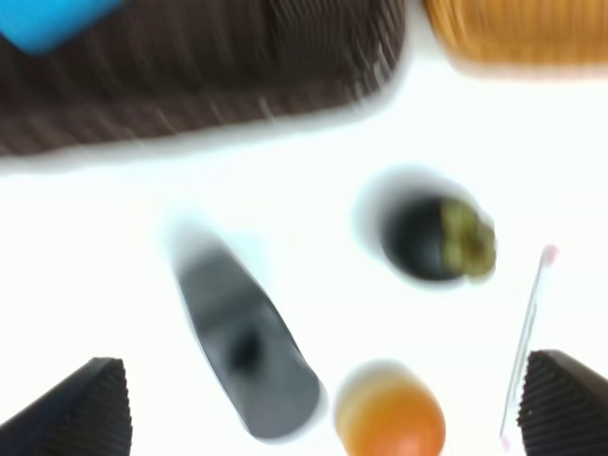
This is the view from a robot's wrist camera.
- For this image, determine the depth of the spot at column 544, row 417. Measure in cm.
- 10.5 centimeters
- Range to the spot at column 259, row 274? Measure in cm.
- 34.1 centimeters
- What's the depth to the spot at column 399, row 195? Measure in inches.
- 14.2 inches
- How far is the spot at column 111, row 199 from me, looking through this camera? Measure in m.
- 0.305 meters
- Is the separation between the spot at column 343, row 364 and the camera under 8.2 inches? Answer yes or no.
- no
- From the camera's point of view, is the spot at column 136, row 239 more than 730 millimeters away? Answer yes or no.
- no
